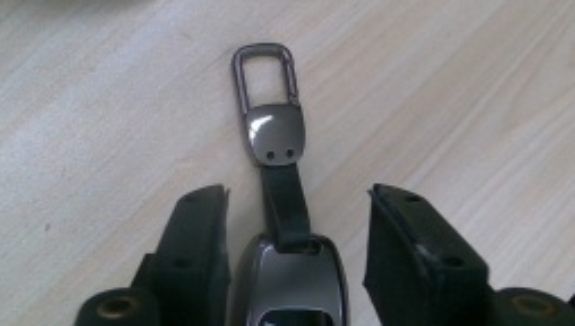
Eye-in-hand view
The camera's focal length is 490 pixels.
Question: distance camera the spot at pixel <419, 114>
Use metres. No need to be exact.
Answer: 0.19 m from the camera.

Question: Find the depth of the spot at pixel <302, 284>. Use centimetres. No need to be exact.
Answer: About 16 cm from the camera.

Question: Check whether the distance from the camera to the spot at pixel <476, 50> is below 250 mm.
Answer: yes

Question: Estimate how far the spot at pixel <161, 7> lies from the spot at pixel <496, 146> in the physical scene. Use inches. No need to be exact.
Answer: My estimate is 5 in.

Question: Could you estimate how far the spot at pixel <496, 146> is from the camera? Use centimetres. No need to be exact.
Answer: 20 cm, roughly.

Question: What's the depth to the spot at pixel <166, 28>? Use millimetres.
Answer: Estimated at 166 mm.

